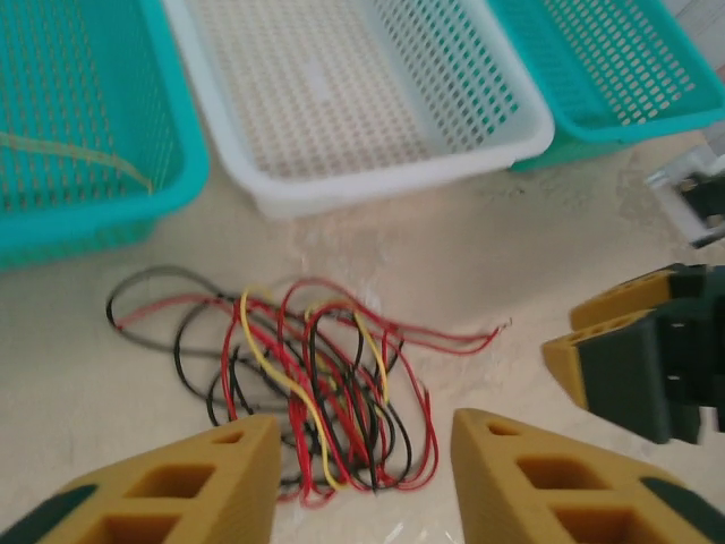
Lateral shift needed to align the end effector with the teal basket seen at column 92, row 73, in inches? Round it. Answer in JSON. Use signs: + is right. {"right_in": -9}
What 3D move, in the hand's own frame, puts the fingertips on the white basket seen at column 341, row 102, in inches? Round it. Answer in JSON. Positive means right and down and forward. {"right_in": -1, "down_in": -1, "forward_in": 15}
How far in front of the end effector tip, along its axis, is the teal basket seen at column 92, row 73, in inches? Round it. Answer in JSON. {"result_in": 13}
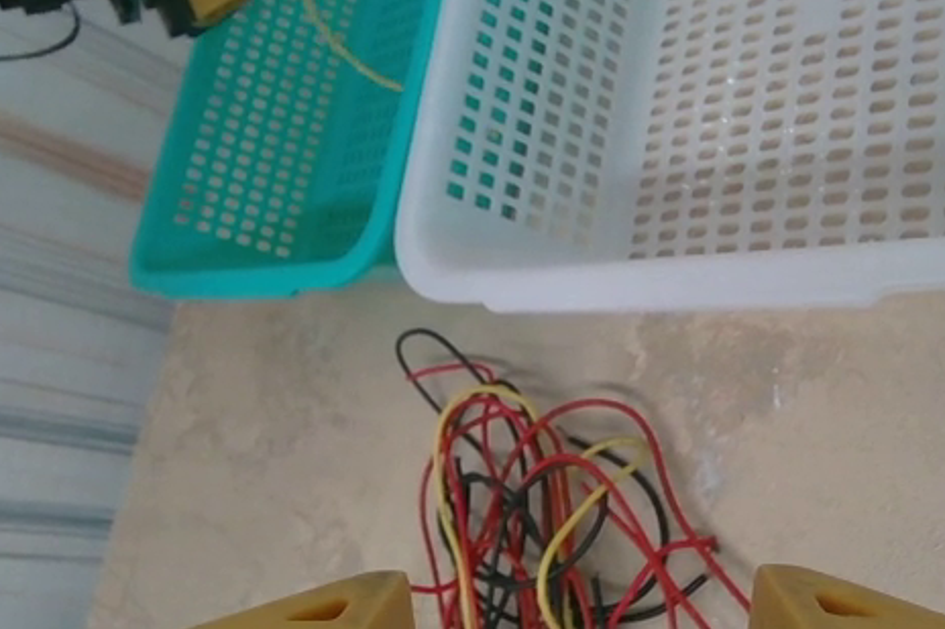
Lateral shift needed to align the end effector with the white basket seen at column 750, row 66, in inches? Round it. Answer in JSON. Count right as positive. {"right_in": 3}
How far in front of the end effector tip, along its axis, is the white basket, in inches? Round it. Answer in JSON. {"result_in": 12}
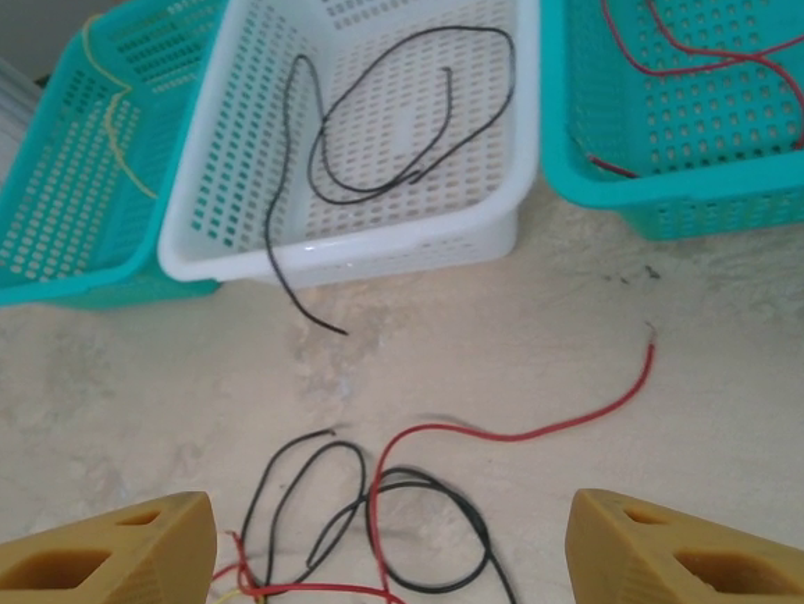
Lateral shift needed to align the end effector with the teal basket seen at column 705, row 139, in inches? Round it. Answer in JSON. Count right as positive. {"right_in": 8}
How far in front of the end effector tip, along its axis, is the teal basket seen at column 705, row 139, in inches? Round it. Answer in JSON. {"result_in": 11}
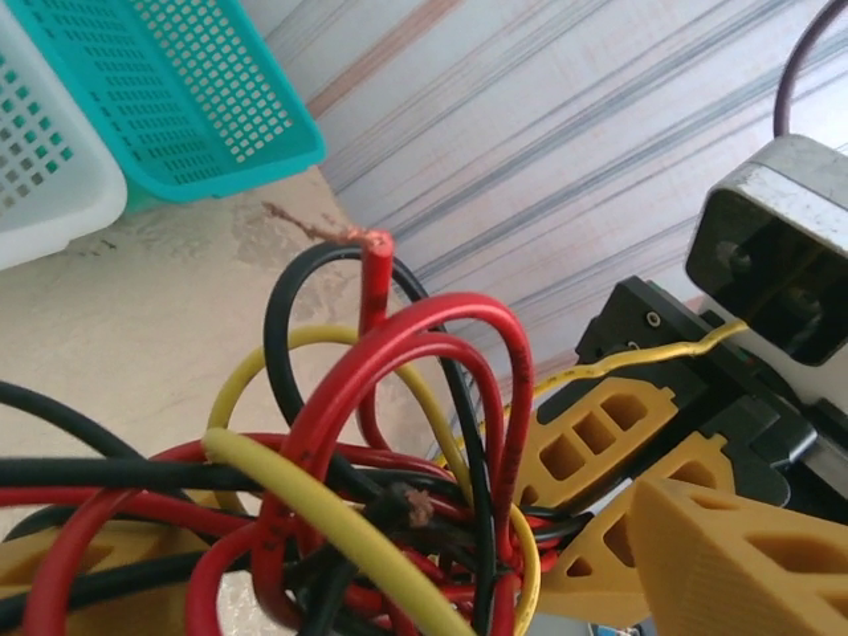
Lateral shift needed to align the end effector with the white basket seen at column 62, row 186, in inches? Round it. Answer in JSON. Positive means right. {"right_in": -9}
How far in front of the end effector tip, along its axis, is the white basket, in inches? Round it. Answer in JSON. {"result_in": 10}
